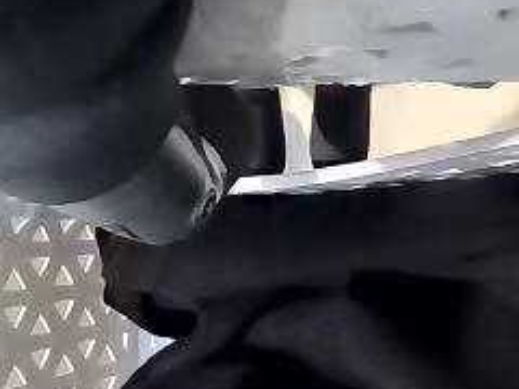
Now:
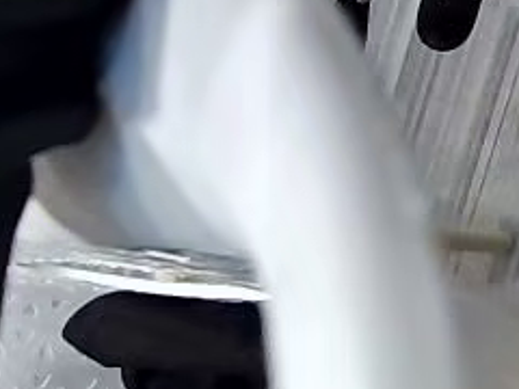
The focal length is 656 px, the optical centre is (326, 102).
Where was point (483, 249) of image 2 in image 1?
out of view
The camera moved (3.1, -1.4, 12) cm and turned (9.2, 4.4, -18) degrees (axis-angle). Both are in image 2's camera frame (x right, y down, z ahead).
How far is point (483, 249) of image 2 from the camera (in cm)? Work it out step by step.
Match in image 1: out of view, so can't triangulate
Estimated depth ≈ 69.8 cm
